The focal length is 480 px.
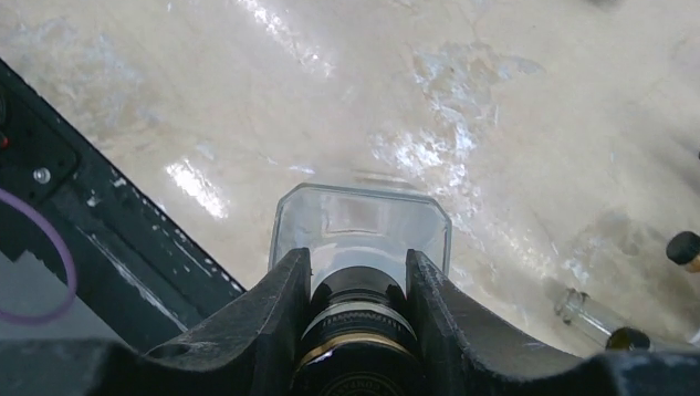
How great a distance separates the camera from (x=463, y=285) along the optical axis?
44.5 centimetres

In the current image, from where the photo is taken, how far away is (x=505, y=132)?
1.439ft

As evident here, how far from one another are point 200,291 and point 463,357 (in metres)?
0.411

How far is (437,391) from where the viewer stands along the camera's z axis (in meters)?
0.091

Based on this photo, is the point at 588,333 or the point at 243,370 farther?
the point at 588,333

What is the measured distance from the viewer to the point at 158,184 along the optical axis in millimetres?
452

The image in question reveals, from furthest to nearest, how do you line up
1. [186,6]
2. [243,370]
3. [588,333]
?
[186,6] > [588,333] > [243,370]

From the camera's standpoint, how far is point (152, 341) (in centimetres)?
44.8

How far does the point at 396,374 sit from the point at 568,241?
0.398m

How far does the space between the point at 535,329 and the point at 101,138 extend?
1.454 feet

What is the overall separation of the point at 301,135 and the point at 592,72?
274 millimetres

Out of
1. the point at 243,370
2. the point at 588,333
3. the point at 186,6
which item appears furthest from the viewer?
the point at 186,6

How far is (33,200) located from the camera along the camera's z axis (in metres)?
0.449

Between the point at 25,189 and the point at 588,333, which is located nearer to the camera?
the point at 588,333

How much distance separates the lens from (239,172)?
449 millimetres

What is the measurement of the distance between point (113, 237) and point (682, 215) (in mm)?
530

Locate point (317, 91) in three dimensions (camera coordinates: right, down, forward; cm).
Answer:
(-2.9, -9.8, 44.4)

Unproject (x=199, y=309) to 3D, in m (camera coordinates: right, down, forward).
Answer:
(-0.139, 0.103, 0.447)

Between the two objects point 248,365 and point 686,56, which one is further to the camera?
point 686,56

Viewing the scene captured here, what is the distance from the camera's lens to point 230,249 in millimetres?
451

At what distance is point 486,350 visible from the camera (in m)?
0.074

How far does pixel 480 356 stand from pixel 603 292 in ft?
1.424

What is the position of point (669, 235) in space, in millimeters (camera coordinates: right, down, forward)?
(298, 35, 435)
